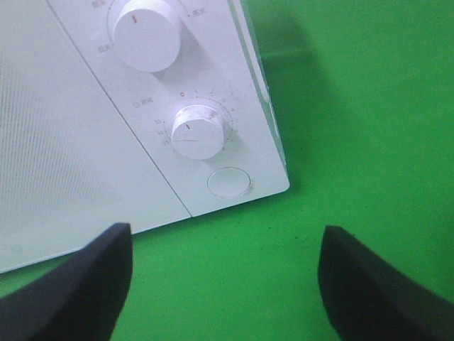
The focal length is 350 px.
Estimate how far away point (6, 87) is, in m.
0.229
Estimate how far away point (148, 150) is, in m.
0.267
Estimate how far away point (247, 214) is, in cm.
32.1
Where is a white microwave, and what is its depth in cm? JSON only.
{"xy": [137, 121], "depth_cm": 24.9}
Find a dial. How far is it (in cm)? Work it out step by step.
Position in the image: (197, 131)
Edges: (197, 104), (197, 159)
Span in the image = 159 - 104 = 55 px
Real span ≈ 3.9 cm
Depth = focal length * real span / span in the image = 350 * 3.9 / 55 = 24.8 cm
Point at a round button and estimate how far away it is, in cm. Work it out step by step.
Position in the image: (229, 182)
Edges: (208, 182), (250, 182)
Span in the image = 250 - 208 = 42 px
Real span ≈ 3.4 cm
Depth = focal length * real span / span in the image = 350 * 3.4 / 42 = 28.3 cm
